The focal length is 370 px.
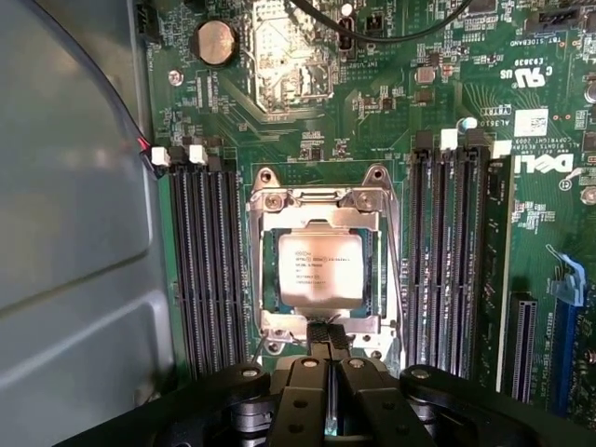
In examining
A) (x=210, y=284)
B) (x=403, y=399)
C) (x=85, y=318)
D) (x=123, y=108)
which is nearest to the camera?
(x=403, y=399)

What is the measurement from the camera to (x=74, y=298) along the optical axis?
0.489 feet

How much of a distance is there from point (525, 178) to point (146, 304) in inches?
7.82

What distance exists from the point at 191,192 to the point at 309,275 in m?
0.076

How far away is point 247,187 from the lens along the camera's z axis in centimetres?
19.2

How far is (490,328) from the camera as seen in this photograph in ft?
0.518

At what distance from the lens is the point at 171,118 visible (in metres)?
0.194

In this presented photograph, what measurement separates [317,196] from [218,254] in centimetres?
6.2

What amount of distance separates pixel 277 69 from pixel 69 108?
93 millimetres

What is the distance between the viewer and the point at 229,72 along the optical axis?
0.183 m

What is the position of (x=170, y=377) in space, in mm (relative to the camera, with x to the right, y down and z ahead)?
(-77, 91, 220)

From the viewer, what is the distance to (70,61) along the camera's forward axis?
14.6cm

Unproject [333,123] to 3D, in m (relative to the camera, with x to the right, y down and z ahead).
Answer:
(0.018, -0.050, 0.177)

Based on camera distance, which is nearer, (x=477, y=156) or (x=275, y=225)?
(x=477, y=156)

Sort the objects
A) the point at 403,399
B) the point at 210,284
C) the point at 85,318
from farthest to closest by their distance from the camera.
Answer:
the point at 210,284 > the point at 85,318 > the point at 403,399

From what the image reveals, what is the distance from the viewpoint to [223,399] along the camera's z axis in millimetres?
90

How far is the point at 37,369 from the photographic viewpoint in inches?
5.24

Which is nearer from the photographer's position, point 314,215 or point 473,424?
point 473,424

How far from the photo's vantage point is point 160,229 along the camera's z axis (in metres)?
0.204

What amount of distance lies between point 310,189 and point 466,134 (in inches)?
2.86

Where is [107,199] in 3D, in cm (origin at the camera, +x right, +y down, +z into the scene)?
(-8.7, -1.3, 16.8)

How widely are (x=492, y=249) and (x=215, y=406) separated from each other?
127 mm

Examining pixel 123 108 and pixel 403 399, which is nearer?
pixel 403 399
